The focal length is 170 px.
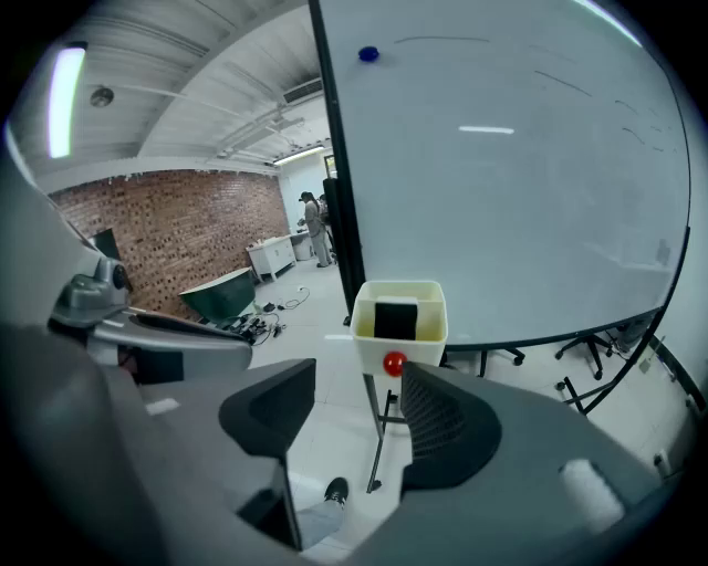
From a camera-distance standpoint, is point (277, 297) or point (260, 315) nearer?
point (260, 315)

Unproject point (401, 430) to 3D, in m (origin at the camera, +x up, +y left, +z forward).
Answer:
(-0.854, -0.261, 0.743)

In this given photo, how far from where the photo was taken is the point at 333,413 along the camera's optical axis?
3.012ft

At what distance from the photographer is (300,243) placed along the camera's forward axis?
347.2 cm

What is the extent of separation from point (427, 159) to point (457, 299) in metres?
0.201

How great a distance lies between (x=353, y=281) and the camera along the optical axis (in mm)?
258

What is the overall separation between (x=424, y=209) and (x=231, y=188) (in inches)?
134.07

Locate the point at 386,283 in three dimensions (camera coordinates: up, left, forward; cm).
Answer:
(-0.5, -4.8, 25.1)

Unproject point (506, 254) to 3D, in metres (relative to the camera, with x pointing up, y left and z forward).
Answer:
(0.036, -0.210, 0.185)

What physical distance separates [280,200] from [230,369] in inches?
162.75

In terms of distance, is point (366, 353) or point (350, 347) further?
point (350, 347)

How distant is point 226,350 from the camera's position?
100mm

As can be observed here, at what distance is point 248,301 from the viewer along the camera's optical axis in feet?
7.023

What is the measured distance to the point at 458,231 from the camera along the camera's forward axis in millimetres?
195

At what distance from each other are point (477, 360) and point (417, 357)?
1300 mm

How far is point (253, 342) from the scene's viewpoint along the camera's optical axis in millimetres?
1611

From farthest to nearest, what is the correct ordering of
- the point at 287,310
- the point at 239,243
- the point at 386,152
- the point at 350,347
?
the point at 239,243, the point at 287,310, the point at 350,347, the point at 386,152

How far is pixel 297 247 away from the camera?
3.514m

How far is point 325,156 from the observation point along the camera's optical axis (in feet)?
9.194

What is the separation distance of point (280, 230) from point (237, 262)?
1292 mm

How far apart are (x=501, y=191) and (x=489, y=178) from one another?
0.023 metres

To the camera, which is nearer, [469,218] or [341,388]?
[469,218]

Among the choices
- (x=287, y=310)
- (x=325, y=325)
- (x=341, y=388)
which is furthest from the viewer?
(x=287, y=310)
